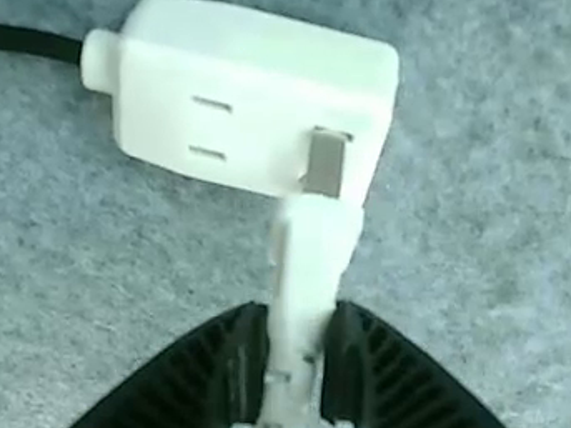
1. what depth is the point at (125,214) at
17.4 cm
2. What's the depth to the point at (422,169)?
15.5 cm
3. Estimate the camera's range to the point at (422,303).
17.9 cm
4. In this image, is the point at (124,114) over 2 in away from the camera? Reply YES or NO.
YES
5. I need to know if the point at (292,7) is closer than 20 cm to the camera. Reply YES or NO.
YES
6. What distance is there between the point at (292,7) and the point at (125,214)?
6.5 cm
